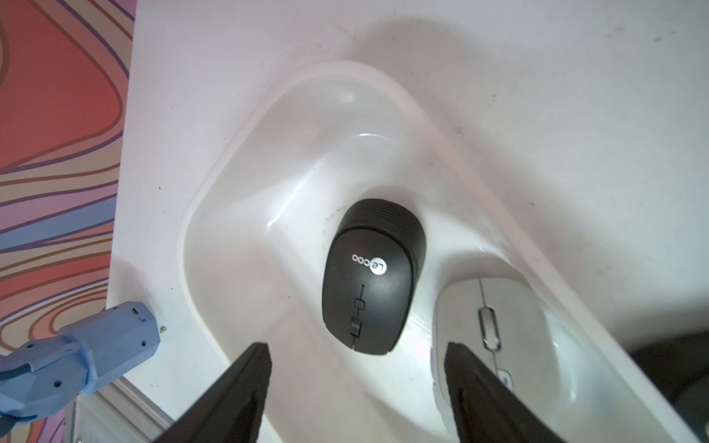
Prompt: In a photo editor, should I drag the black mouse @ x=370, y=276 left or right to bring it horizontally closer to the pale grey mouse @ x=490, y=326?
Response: right

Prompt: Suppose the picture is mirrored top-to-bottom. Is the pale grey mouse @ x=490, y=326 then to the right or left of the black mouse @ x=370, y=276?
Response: right

